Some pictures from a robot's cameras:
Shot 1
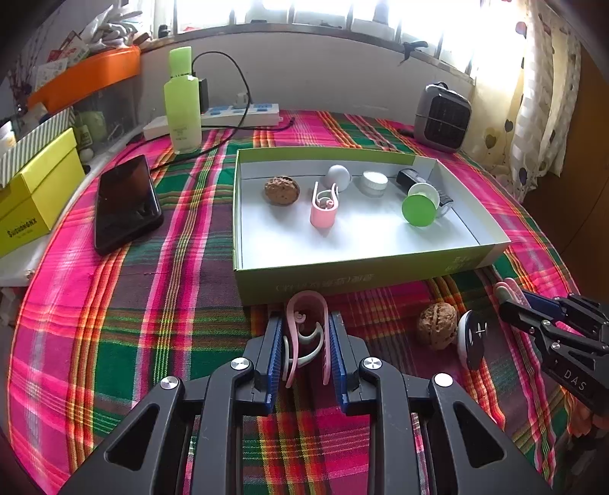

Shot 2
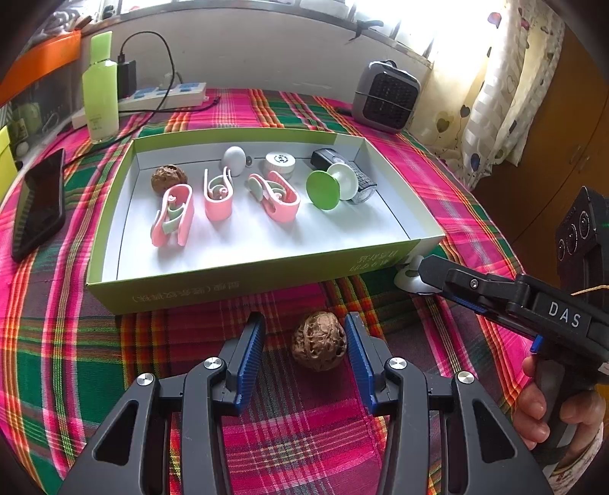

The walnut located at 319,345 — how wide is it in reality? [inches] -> 1.1 inches.
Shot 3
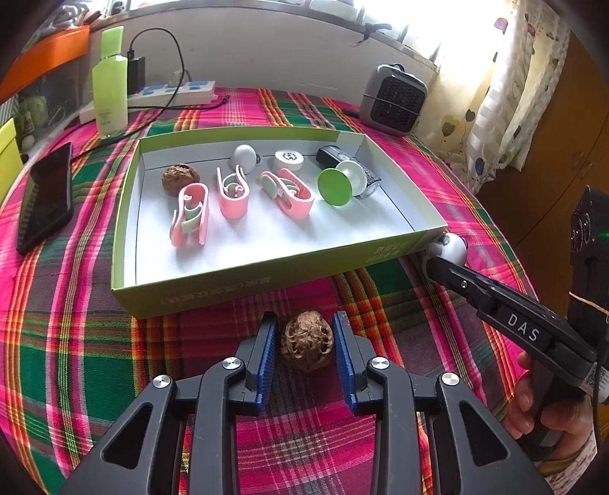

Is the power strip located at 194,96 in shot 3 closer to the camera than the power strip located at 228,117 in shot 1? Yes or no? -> Yes.
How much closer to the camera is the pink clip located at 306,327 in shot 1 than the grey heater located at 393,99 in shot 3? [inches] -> 7.9 inches.
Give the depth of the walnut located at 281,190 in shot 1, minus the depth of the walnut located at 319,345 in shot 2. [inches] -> 3.2 inches.
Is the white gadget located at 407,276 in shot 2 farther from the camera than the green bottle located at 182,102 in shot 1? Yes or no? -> No.
